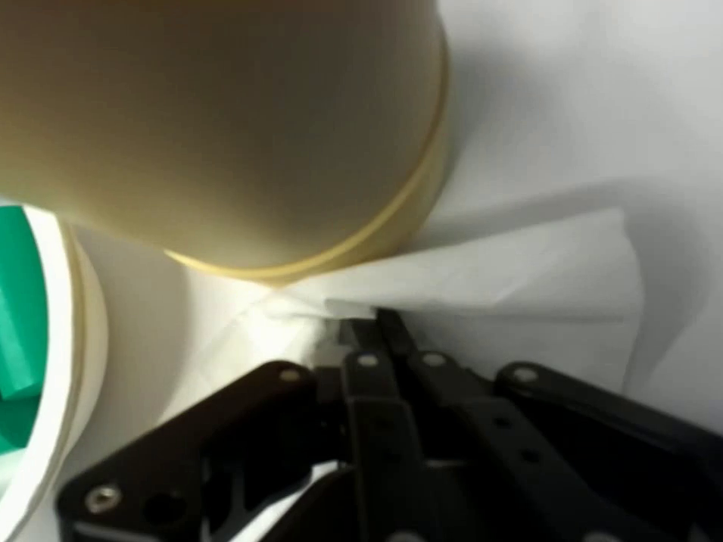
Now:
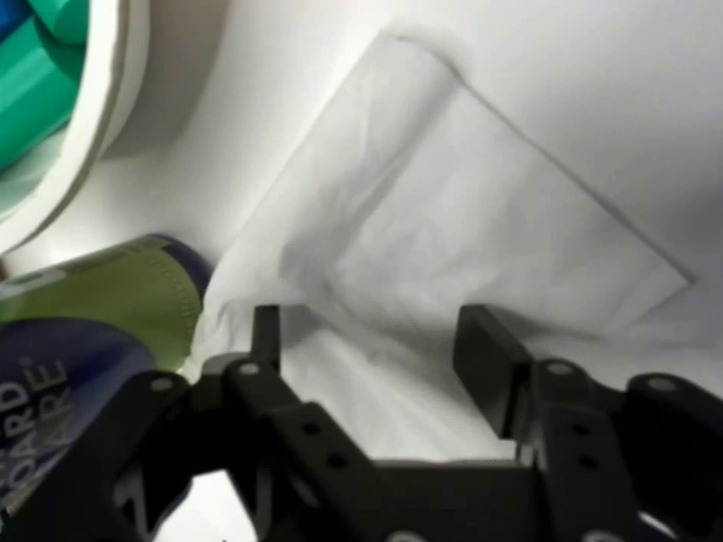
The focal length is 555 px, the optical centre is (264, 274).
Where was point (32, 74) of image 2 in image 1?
out of view
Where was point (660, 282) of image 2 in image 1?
out of view
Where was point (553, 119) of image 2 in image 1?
out of view
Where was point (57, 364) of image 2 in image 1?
out of view
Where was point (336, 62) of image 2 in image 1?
hidden
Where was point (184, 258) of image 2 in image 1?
out of view
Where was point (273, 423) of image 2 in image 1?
on the gripper
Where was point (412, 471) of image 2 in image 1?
on the gripper
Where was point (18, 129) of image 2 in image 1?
out of view
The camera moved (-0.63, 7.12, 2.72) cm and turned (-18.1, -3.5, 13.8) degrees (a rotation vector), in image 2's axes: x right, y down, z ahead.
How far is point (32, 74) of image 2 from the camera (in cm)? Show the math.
Same point in image 1: out of view, so can't triangulate
Depth by eye ≈ 17.1 cm
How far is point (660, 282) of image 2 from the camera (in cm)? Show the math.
Same point in image 1: out of view, so can't triangulate
Depth by eye ≈ 15.4 cm
